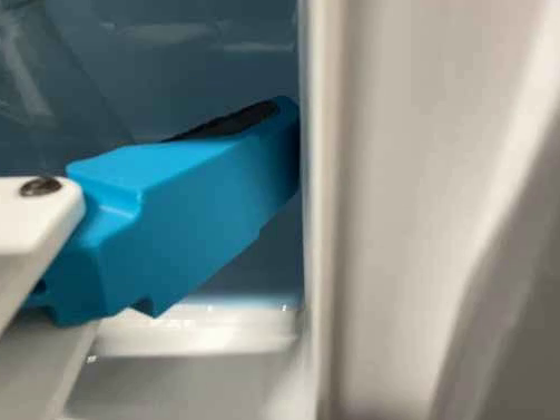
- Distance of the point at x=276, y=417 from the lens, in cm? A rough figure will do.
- 16cm or so.
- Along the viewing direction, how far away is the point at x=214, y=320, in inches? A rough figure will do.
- 7in.
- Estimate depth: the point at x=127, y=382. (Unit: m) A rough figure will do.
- Roughly 0.17m.
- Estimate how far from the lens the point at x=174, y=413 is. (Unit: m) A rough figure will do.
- Close to 0.16m.
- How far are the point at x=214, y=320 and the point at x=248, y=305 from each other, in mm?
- It's about 14mm.
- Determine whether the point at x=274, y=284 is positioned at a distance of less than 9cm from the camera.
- nope
